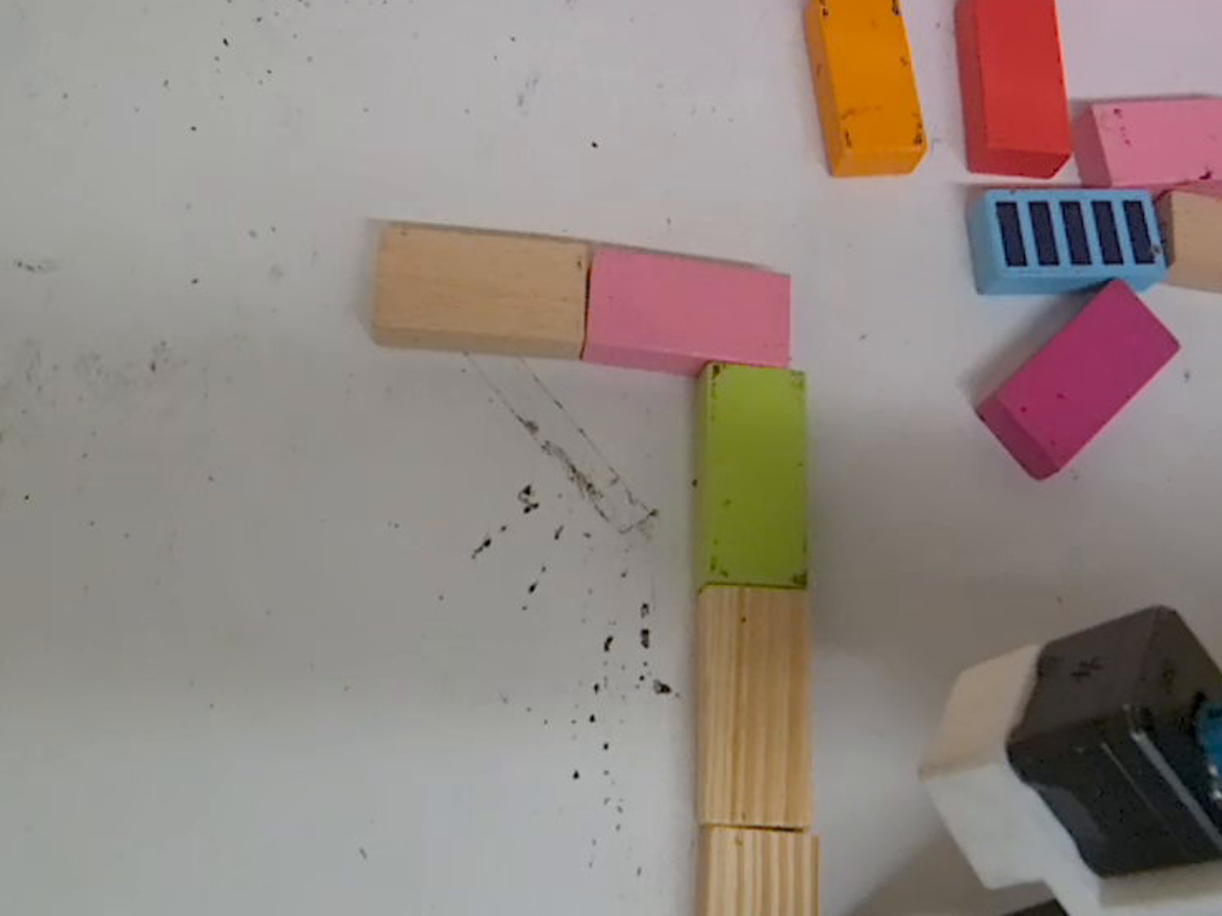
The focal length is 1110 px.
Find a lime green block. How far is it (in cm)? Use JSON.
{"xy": [749, 399], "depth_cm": 31.3}
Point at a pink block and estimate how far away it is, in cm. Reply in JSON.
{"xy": [1047, 412], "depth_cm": 32.5}
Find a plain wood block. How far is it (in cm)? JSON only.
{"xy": [759, 867], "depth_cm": 28.1}
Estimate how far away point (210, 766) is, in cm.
28.1
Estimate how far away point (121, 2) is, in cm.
33.3
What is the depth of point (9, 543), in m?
0.29
